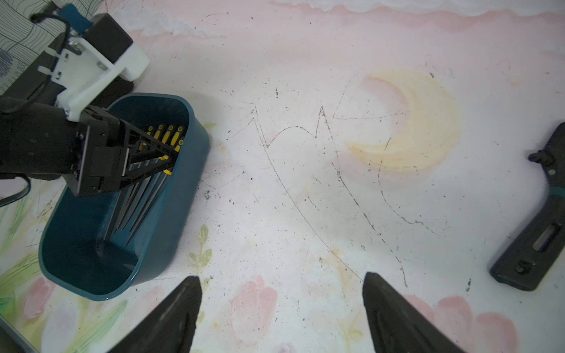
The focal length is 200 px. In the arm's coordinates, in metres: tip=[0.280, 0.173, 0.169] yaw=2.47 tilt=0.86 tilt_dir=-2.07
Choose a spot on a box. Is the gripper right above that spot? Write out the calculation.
Box: at (172, 214)
Going straight down, the gripper lands at: (305, 269)
Offset right in the picture: about -0.162 m
Offset up in the picture: about 0.059 m
Picture right, in the arm's axes = (cos(yaw), sin(yaw)) = (cos(2.47), sin(2.47)) = (-0.783, 0.622)
Picture up, in the arm's axes = (-sin(yaw), cos(yaw)) = (-0.622, -0.783)
Move = offset right * picture right + offset up * picture up = -0.162 * (-0.783, 0.622) + 0.059 * (-0.622, -0.783) = (0.090, -0.147) m
Goal = tip + move = (0.280, 0.173) + (0.090, -0.147) = (0.370, 0.026) m
Length of the move = sqrt(0.090^2 + (-0.147)^2) = 0.172 m
Lined up (within 0.02 m)? 0.172 >= 0.02, so no
